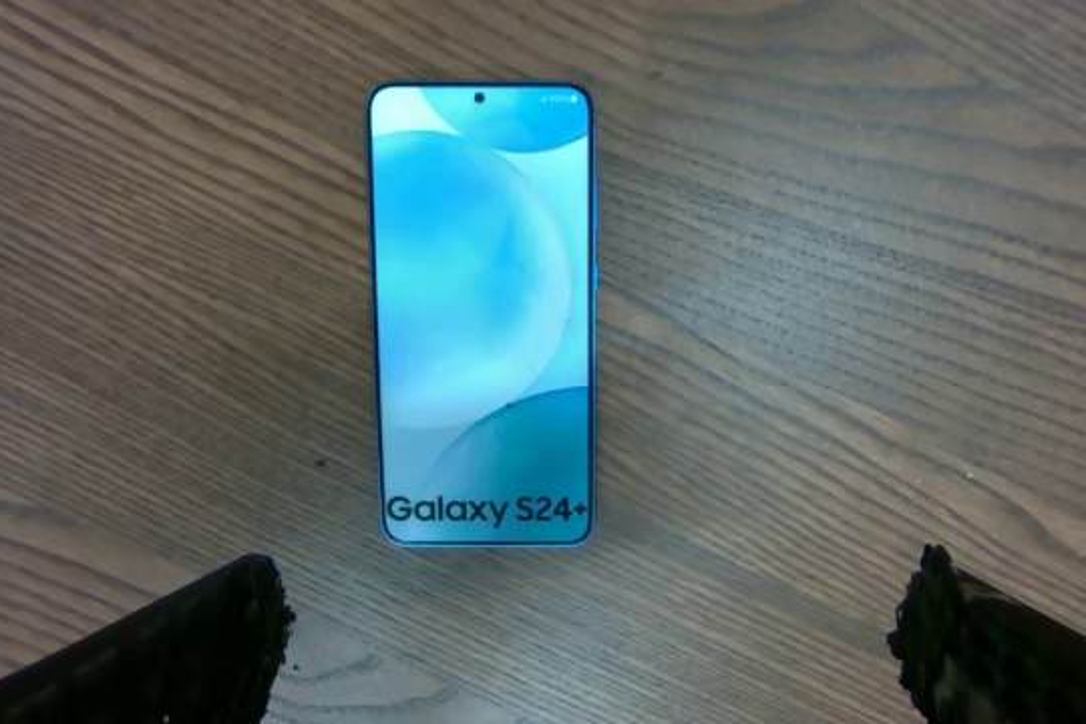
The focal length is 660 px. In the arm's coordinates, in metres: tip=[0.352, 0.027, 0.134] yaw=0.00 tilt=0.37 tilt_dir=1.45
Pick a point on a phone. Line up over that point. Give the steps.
Phone: at (485, 322)
Spot straight below the gripper: (584, 426)
Offset right in the image ≈ -0.033 m
Offset up in the image ≈ 0.036 m
Image right, in the arm's axes = (cos(yaw), sin(yaw)) = (cos(0.00), sin(0.00)) = (1.000, 0.000)
Image up, in the arm's axes = (-sin(yaw), cos(yaw)) = (0.000, 1.000)
Move = offset right × image right + offset up × image up = -0.033 × (1.000, 0.000) + 0.036 × (0.000, 1.000) = (-0.033, 0.036) m
New position = tip + move = (0.352, 0.027) + (-0.033, 0.036) = (0.319, 0.063) m
Distance to move = √((-0.033)² + 0.036²) = 0.049 m
Already lined up (within 0.02 m)? 0.049 ≥ 0.02, so no
